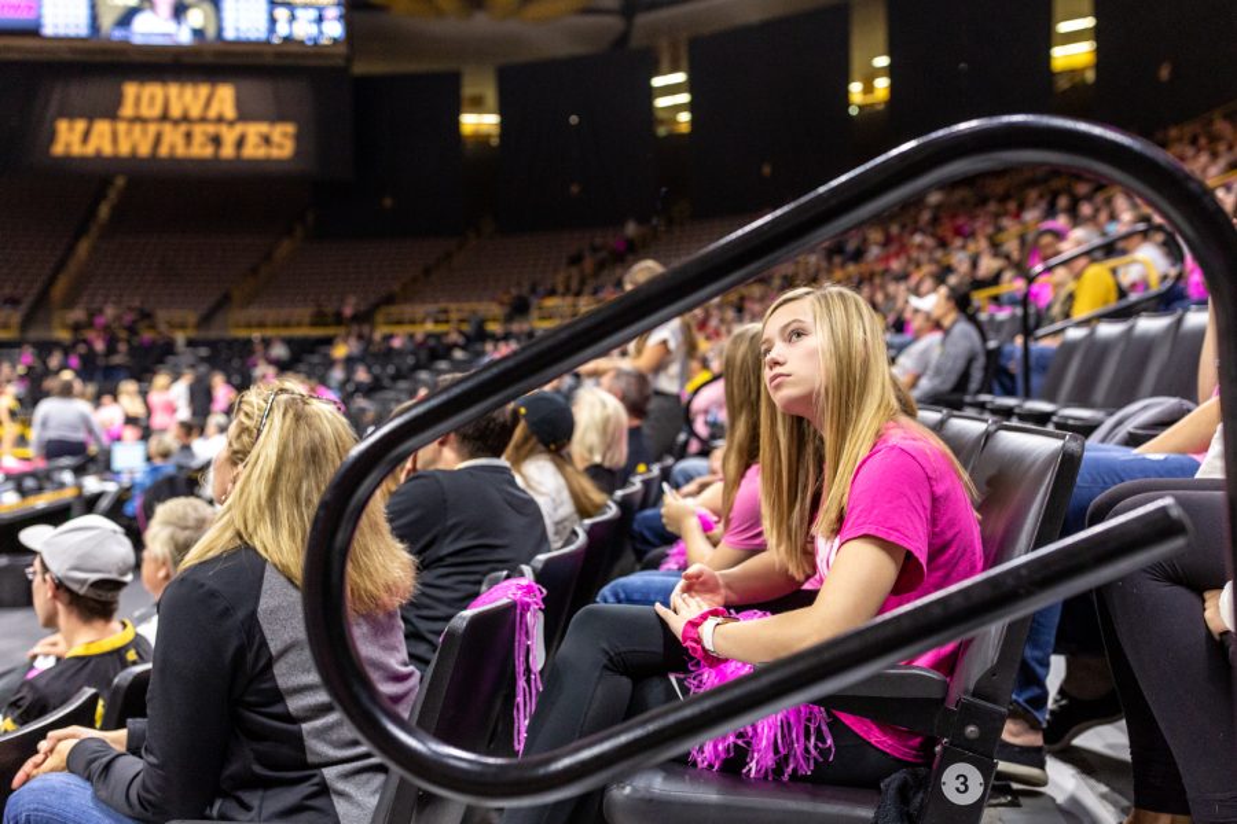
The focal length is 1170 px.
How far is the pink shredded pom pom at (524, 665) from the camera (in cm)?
179.9
